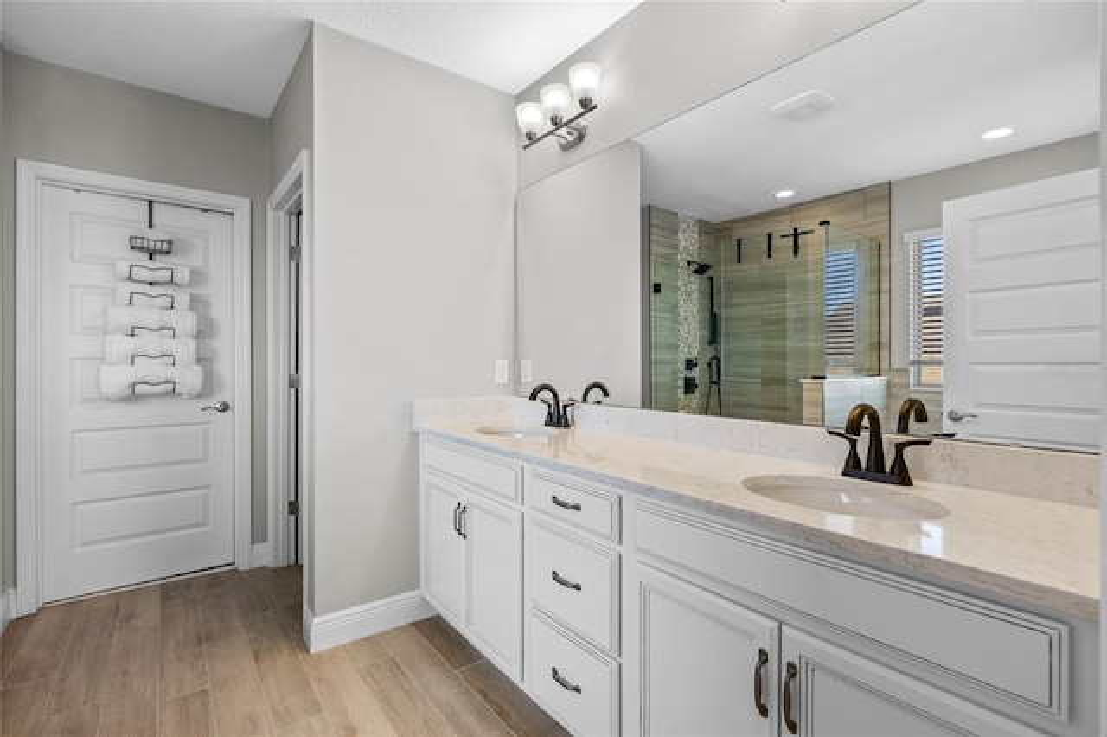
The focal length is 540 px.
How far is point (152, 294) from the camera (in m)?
2.699
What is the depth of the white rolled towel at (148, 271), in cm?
267.0
